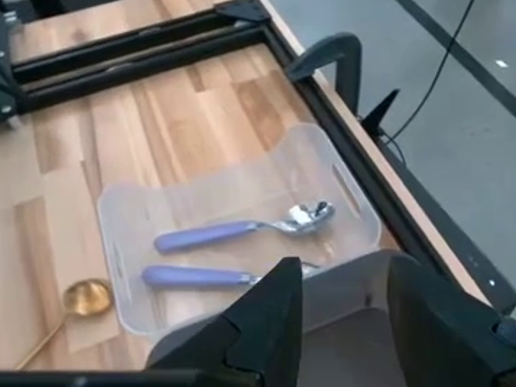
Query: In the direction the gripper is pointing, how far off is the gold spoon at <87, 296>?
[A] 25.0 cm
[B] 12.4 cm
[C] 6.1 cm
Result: A
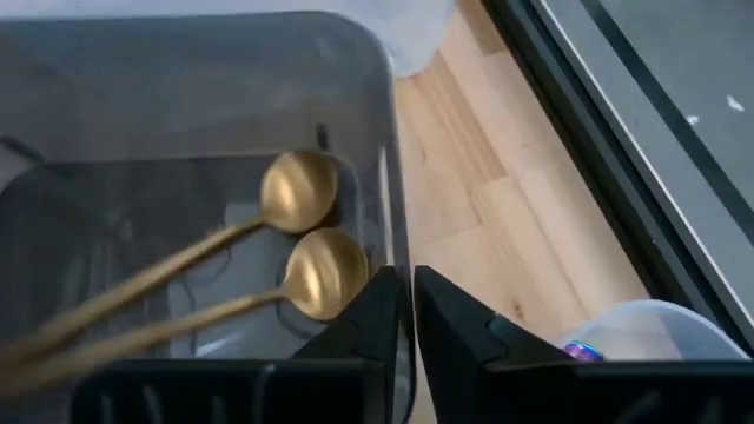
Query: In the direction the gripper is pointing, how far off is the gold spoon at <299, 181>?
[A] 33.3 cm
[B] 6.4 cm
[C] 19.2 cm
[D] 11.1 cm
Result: B
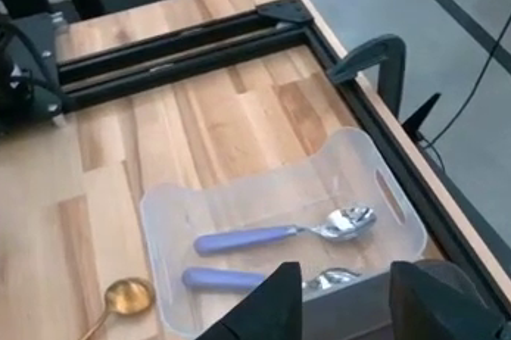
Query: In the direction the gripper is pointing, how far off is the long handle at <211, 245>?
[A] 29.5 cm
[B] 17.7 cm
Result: A
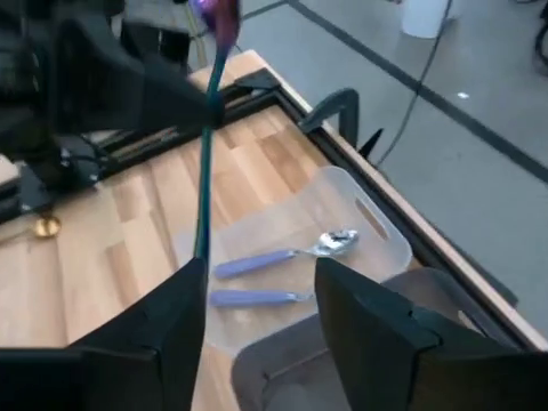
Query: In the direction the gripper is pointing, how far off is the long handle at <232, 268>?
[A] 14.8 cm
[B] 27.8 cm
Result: B
